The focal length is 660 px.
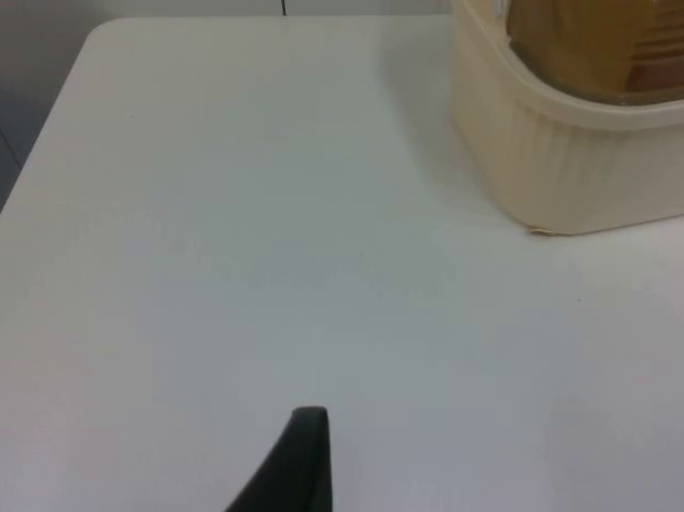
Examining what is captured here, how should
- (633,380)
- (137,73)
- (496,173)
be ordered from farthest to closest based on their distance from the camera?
(137,73)
(496,173)
(633,380)

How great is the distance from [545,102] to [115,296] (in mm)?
322

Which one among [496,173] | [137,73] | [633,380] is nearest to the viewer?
[633,380]

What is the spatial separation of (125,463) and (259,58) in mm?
450

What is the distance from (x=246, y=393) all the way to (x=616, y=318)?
10.00 inches

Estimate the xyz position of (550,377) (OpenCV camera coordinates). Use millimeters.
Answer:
(133, 77, 421)

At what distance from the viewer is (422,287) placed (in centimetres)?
47.5

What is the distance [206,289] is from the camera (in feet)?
1.568

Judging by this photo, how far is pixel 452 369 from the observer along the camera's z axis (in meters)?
0.426

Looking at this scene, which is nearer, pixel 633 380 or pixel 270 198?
pixel 633 380

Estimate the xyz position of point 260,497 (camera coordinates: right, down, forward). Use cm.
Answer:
(-1.1, 3.2, 8.6)

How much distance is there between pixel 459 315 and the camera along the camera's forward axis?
457 millimetres

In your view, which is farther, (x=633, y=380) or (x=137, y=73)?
(x=137, y=73)

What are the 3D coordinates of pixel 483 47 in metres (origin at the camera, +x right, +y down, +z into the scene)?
(0.102, -0.151, 0.485)

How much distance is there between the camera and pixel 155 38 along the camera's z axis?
2.382 feet

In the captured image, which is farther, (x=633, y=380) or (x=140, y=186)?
(x=140, y=186)

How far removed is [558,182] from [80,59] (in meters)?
0.506

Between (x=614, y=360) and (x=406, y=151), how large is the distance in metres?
0.253

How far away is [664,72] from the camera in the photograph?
408 mm

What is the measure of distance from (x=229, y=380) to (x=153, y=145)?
0.266 metres

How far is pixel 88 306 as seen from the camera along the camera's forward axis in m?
0.470

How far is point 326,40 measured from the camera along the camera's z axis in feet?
2.350

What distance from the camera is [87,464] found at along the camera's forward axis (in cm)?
38.7
